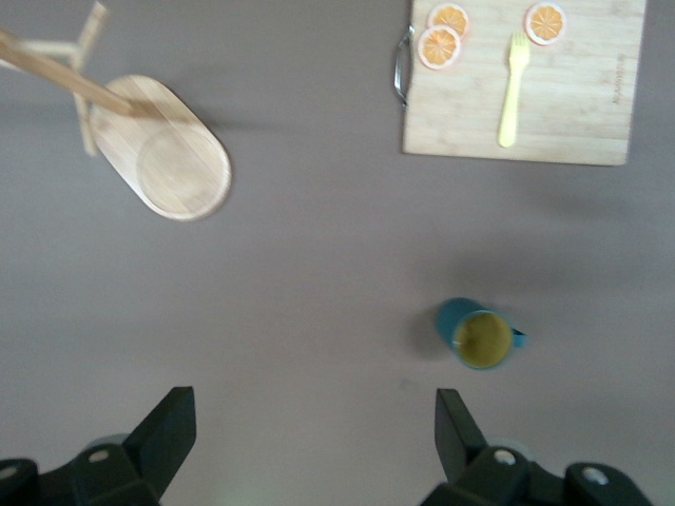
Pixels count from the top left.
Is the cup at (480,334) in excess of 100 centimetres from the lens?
no
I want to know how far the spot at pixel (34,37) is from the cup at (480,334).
Looks like 74.9 centimetres.
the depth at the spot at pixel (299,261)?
Roughly 61.0 centimetres.
